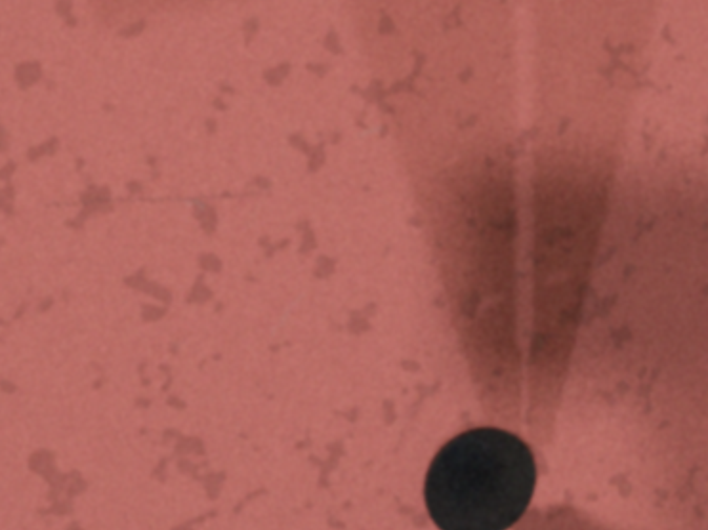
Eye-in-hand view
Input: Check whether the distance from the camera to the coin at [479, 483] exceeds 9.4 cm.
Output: yep
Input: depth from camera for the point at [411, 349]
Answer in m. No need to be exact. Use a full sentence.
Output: The distance between the lens and the point at [411, 349] is 0.14 m.
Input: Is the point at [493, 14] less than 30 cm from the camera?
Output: yep
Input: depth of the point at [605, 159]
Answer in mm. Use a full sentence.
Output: The z-distance from the camera to the point at [605, 159] is 142 mm.
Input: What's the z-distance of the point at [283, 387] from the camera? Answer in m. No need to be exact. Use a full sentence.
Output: The camera sees the point at [283, 387] at a depth of 0.14 m.
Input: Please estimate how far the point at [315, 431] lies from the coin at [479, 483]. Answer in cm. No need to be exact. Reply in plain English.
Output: Straight-line distance, the point at [315, 431] to the coin at [479, 483]: 4 cm.
